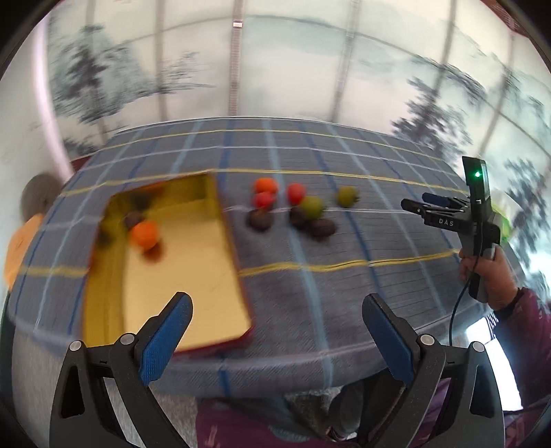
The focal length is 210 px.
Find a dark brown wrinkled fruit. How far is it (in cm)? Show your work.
Location: (259, 218)
Edges: (248, 212), (271, 225)
Apparent size = √((271 - 248)² + (225 - 212)²) = 26 px
Actual size ≈ 3.6 cm
Distance = focal length · actual size / apparent size = 210 · 3.6 / 26 = 29.1 cm
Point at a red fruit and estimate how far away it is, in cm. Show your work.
Location: (264, 200)
Edges: (253, 199), (275, 200)
Apparent size = √((275 - 253)² + (200 - 199)²) = 22 px
Actual size ≈ 3.2 cm
Distance = focal length · actual size / apparent size = 210 · 3.2 / 22 = 30.5 cm
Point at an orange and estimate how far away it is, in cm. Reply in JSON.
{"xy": [144, 234], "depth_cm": 23.4}
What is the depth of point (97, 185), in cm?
33.7
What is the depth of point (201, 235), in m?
0.278
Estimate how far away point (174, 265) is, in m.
0.243
